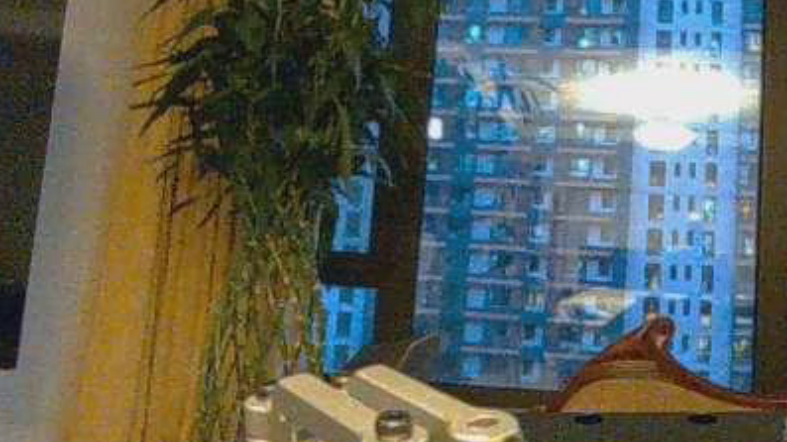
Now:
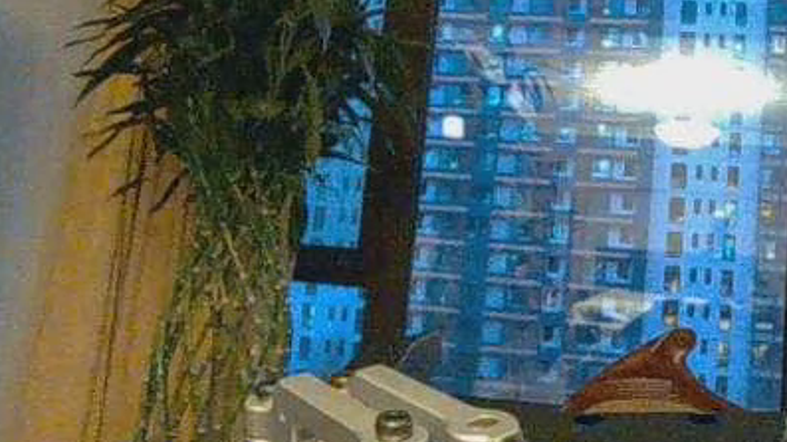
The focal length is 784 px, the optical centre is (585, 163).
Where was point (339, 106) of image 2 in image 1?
[362, 129]
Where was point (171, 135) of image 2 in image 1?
[222, 159]
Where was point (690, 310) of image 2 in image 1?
[671, 306]
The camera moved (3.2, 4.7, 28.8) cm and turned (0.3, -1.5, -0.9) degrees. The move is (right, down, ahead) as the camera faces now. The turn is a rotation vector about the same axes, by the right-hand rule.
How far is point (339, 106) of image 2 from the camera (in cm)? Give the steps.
Same point in image 1: (362, 129)
Lens distortion: small
With the camera's turn undone = (362, 129) rotated by (-0.3, 1.5, 0.9) degrees = (385, 130)
Parallax in x = 385 - 339 = 46 px
Pixels from centre = 385 - 585 = -200 px
Depth = (focal length * move right - pixels from centre * move ahead) / parallax = (784 * 3.2 - (-200) * 28.8) / 46 = (2508.8 - (-5760)) / 46 = 8268.8 / 46 = 179.8 cm
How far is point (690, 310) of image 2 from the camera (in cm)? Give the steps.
Same point in image 1: (671, 306)
Lens distortion: small
With the camera's turn undone = (671, 306) rotated by (-0.3, 1.5, 0.9) degrees = (690, 312)
Parallax in y = 312 - 310 = 2 px, too small to triangulate
Depth by eye: about 248.9 cm
